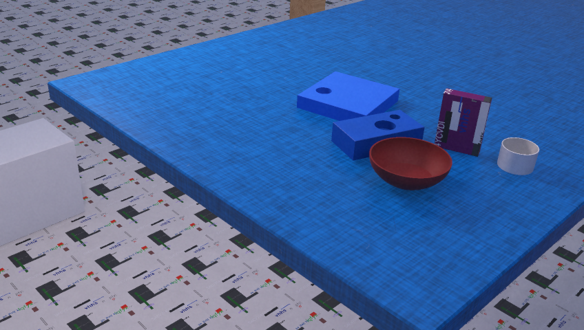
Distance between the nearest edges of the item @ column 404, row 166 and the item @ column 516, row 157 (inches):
3 in
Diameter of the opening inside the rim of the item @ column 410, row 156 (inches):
3 in
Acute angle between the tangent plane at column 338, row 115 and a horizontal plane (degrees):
90 degrees
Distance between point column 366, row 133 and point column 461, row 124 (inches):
5 in
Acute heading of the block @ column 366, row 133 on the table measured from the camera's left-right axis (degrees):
26 degrees
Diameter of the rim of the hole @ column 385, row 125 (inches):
1 in
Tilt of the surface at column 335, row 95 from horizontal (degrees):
1 degree
